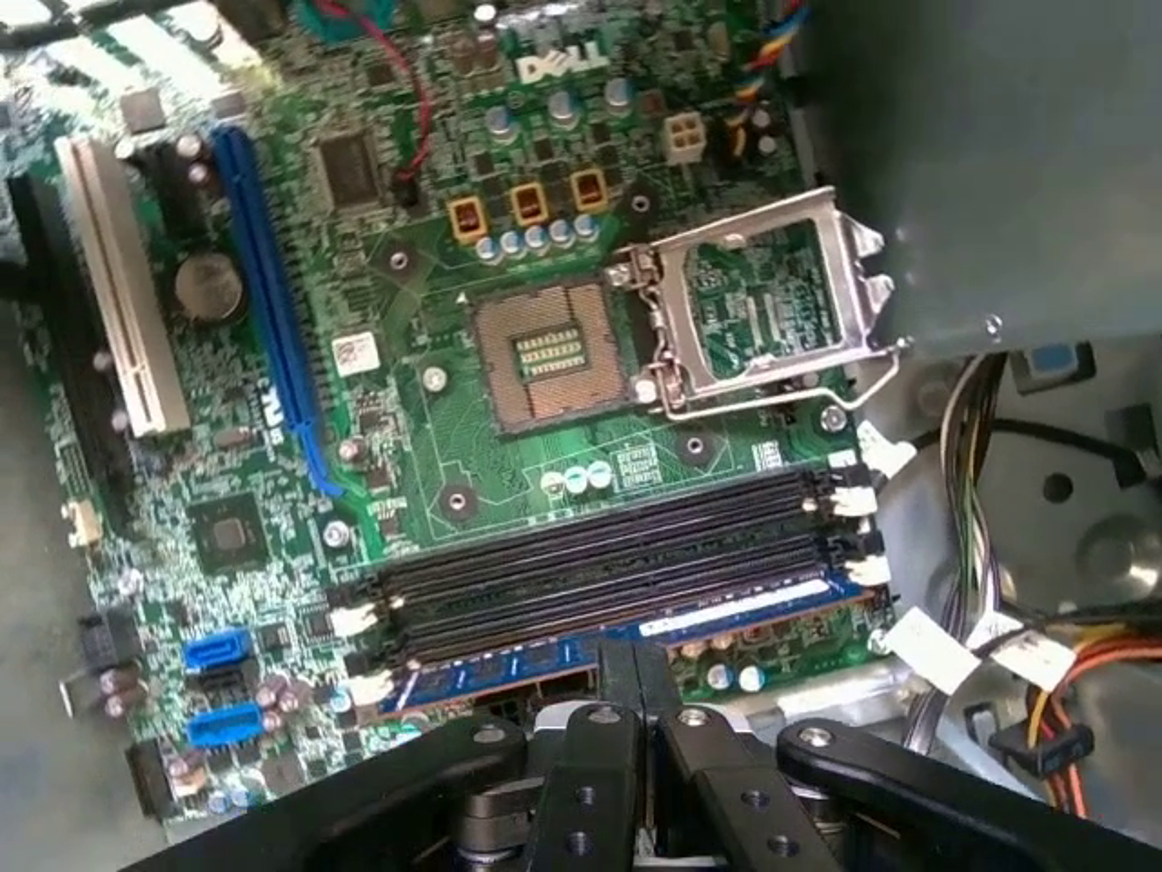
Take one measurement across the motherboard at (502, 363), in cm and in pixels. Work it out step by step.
Physical size ≈ 24.5 cm
Endpoints: (48, 434), (857, 308)
Size in the image = √((857 − 48)² + (434 − 308)²) = 819 px
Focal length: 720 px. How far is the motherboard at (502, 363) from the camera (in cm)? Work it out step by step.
Depth = focal length × physical size / size in the image = 720 × 24.5 / 819 = 21.5 cm
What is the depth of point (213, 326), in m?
0.218
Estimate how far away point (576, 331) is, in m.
0.218
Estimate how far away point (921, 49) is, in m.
0.155
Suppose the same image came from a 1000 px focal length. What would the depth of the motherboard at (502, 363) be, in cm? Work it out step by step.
Depth = focal length × physical size / size in the image = 1000 × 24.5 / 819 = 29.9 cm
